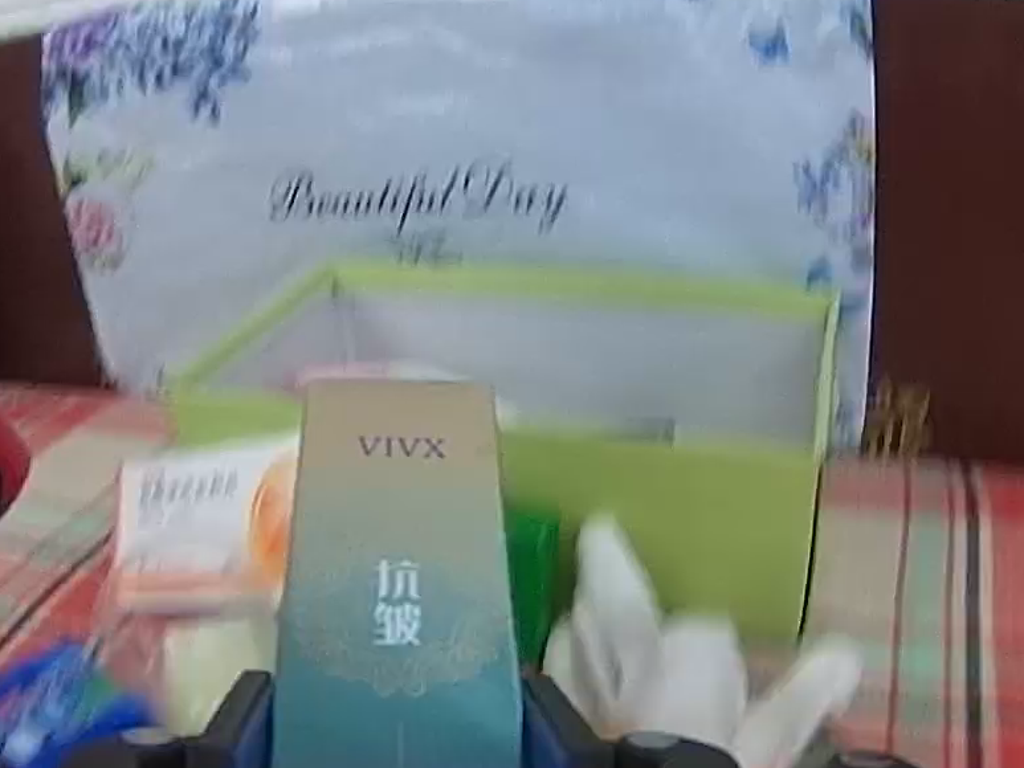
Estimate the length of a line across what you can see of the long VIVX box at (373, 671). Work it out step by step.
True size ≈ 3.3 cm
Edges: (280, 670), (517, 674)
Size in the image = sqrt((517 - 280)^2 + (674 - 670)^2) = 237 px
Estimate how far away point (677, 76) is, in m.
0.428
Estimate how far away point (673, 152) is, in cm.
44.7
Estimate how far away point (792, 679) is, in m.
0.301
